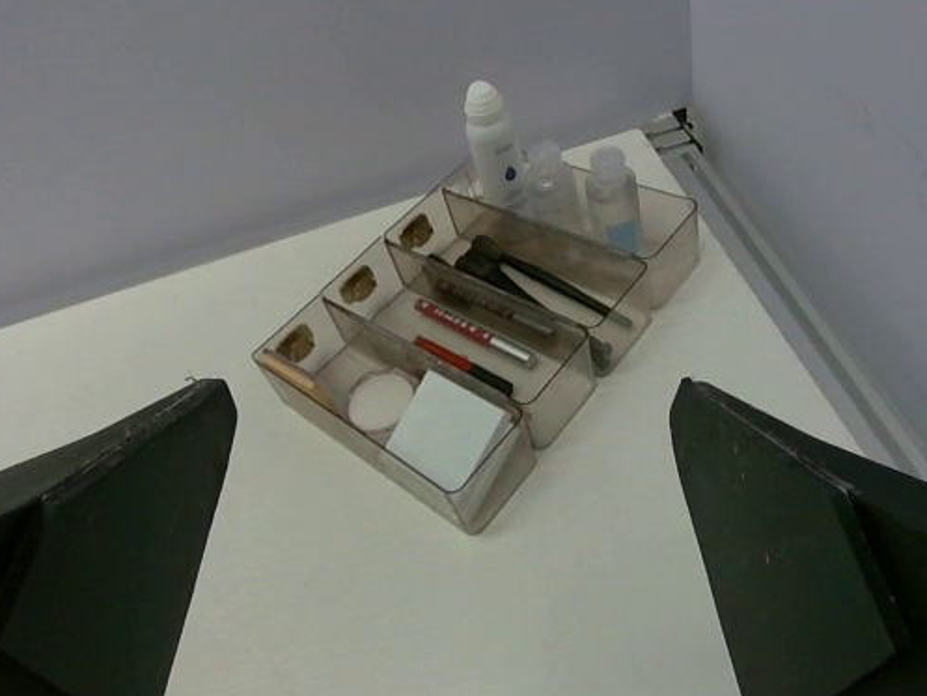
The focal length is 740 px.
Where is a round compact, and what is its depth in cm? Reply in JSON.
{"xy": [381, 402], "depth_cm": 57.1}
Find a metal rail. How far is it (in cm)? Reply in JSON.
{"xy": [789, 305], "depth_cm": 59.5}
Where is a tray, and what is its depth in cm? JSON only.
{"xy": [489, 489], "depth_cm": 49.0}
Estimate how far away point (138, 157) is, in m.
0.753
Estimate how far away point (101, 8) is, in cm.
64.5
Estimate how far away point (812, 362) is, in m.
0.553
